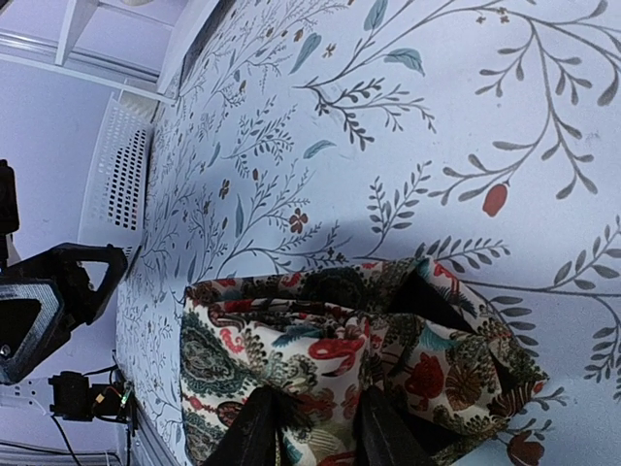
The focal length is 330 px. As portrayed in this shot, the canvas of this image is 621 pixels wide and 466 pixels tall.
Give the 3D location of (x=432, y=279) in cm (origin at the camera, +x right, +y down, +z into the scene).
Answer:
(3.8, 1.6, 10.1)

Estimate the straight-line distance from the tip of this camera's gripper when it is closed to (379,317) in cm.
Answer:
3.2

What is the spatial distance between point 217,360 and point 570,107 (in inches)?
5.27

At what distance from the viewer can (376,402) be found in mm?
78

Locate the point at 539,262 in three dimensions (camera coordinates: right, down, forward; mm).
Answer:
(66, 9, 80)

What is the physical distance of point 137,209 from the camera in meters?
0.476

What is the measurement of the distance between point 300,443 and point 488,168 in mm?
101

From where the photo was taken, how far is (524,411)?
74 millimetres

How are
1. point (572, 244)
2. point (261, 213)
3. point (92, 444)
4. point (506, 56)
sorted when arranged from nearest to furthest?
point (572, 244)
point (506, 56)
point (261, 213)
point (92, 444)

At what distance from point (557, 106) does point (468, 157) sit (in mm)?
37

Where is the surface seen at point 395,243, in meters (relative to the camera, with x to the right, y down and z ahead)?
(0.031, 0.005, 0.123)

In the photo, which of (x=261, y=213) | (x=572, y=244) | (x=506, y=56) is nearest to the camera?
(x=572, y=244)

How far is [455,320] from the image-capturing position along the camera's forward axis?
0.302 ft

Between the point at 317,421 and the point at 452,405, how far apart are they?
0.131 ft

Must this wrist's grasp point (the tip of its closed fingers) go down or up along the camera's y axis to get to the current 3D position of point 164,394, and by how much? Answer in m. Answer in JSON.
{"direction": "down", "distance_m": 0.133}

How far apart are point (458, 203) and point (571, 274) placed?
0.147 feet

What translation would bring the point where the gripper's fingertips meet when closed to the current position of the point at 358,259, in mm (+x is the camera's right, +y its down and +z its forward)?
(18, -40, 43)

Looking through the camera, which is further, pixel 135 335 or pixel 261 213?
pixel 135 335

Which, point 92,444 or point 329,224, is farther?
point 92,444

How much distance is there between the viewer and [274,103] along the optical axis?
214 millimetres

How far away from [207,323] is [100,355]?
810 millimetres

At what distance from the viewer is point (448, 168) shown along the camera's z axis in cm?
11.0

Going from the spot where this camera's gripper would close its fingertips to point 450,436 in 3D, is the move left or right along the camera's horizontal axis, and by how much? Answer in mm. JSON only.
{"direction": "right", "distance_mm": 42}

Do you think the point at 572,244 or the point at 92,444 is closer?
the point at 572,244

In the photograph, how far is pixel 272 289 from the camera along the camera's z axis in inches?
5.01

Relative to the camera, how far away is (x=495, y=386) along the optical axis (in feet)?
0.239

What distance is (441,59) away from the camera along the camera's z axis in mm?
116
